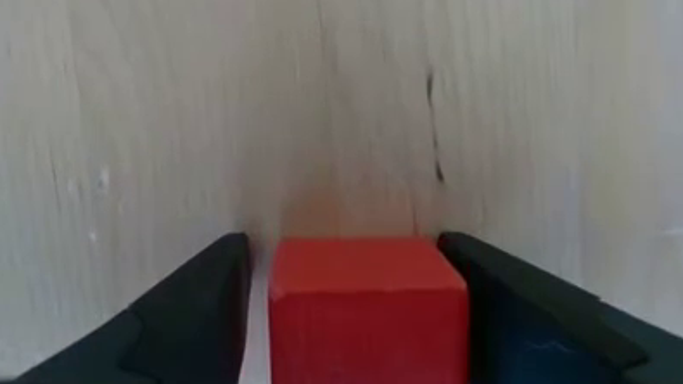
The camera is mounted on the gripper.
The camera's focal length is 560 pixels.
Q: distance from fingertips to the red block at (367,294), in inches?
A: 1.2
